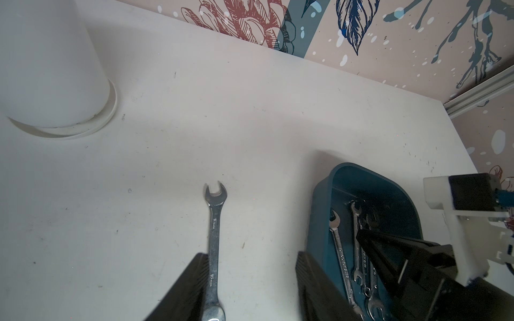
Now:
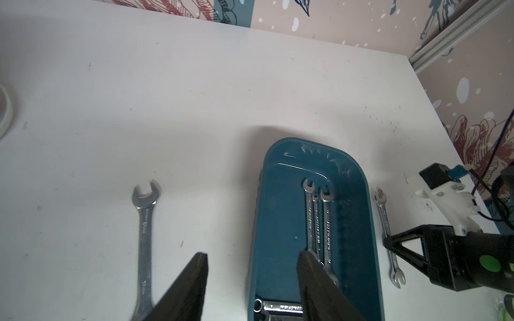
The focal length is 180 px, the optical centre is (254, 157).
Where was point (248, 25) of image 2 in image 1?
[302, 56]
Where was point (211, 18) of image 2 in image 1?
[272, 46]
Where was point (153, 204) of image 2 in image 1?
[222, 203]
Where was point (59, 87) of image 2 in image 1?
[150, 88]
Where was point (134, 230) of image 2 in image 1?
[205, 225]
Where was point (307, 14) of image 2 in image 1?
[356, 54]
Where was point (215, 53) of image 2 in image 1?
[275, 77]
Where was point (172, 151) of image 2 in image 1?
[238, 158]
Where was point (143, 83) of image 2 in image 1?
[216, 94]
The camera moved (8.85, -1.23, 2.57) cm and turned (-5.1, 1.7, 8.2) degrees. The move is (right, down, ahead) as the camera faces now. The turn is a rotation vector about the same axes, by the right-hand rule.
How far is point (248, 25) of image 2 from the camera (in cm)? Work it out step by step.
Same point in image 1: (302, 56)
Lens distortion: small, but non-square pixels can throw off triangulation
Depth by eye ≈ 42.9 cm
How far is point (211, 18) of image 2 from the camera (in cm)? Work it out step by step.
Same point in image 1: (272, 46)
Lens distortion: small, but non-square pixels can throw off triangulation
Depth by eye ≈ 40.3 cm
